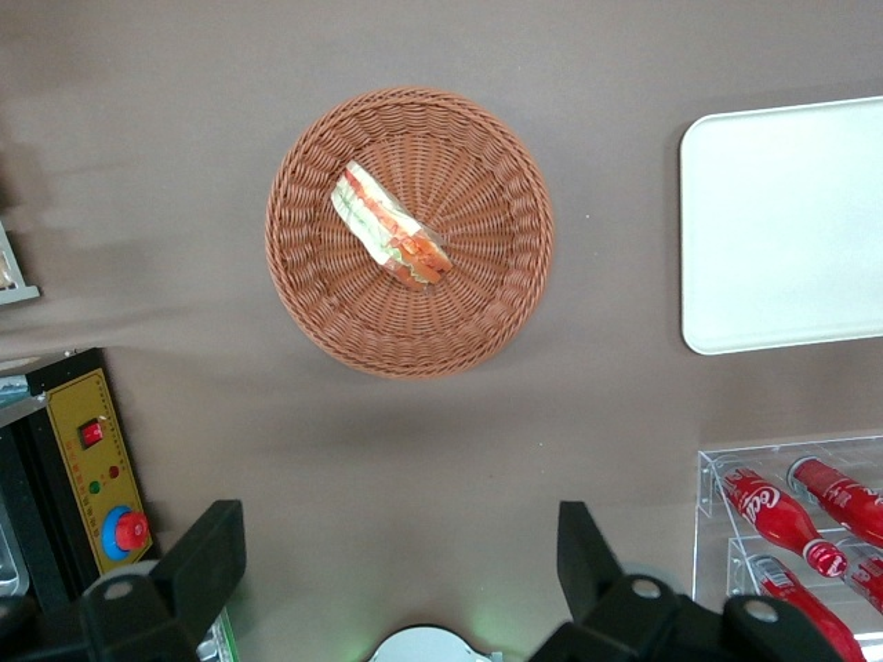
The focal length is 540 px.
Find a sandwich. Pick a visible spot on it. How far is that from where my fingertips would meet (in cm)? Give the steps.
Where the fingertips would meet: at (405, 509), depth ≈ 16.3 cm
Sandwich: at (389, 226), depth ≈ 48.1 cm
Ahead = object depth - fingertip depth = 48.1 - 16.3 = 31.8 cm
Right of the fingertips ≈ -3.8 cm
Down from the fingertips ≈ -15.3 cm
Distance = √(ahead² + right² + down²) = √(31.8² + (-3.8)² + (-15.3)²) = 35.5 cm
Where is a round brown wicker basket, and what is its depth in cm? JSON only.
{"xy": [475, 309], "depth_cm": 59.9}
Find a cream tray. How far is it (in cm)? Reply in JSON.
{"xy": [787, 221], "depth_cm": 59.3}
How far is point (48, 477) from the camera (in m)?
0.51
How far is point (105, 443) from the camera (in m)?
0.59
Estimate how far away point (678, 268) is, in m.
0.61
